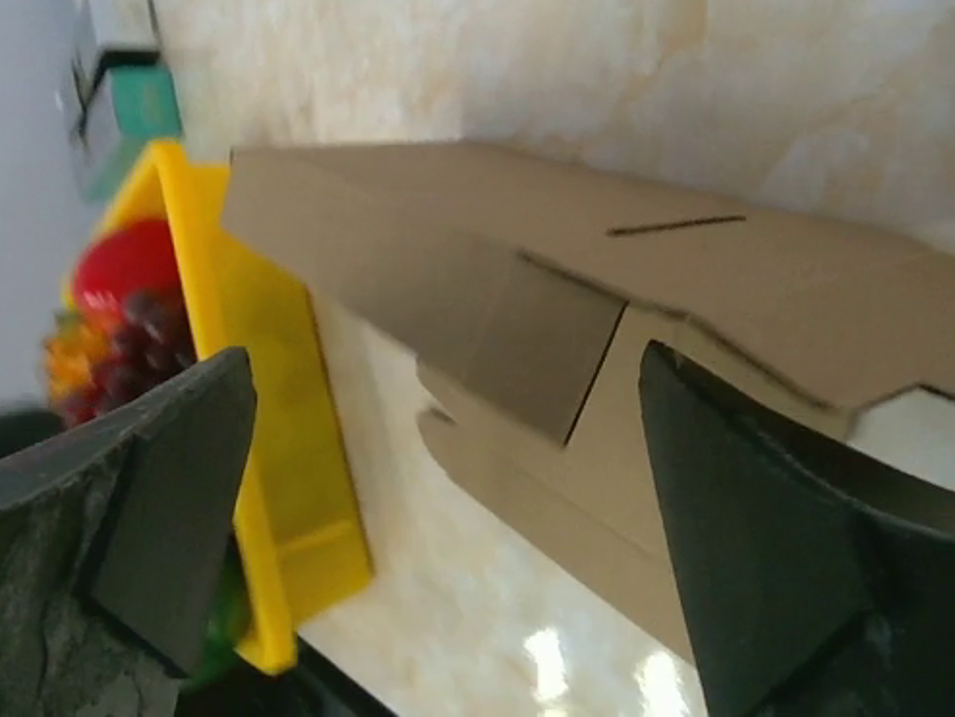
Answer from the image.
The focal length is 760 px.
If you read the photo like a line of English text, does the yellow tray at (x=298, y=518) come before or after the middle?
before

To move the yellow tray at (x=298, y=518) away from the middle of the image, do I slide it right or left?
left

